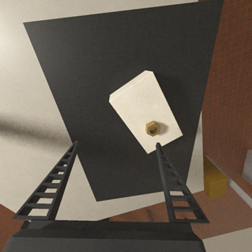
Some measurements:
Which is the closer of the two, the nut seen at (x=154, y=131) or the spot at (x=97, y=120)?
The nut seen at (x=154, y=131) is closer to the camera.
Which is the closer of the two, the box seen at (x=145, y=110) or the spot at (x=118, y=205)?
The box seen at (x=145, y=110) is closer to the camera.
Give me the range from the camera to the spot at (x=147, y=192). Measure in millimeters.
It's roughly 537 millimeters from the lens.
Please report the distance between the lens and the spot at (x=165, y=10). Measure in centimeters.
The depth is 24.4 centimeters.
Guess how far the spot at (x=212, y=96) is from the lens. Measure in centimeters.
124.0 centimeters, roughly.
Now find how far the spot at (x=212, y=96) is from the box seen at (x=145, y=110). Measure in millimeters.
Straight line: 1330 millimeters.
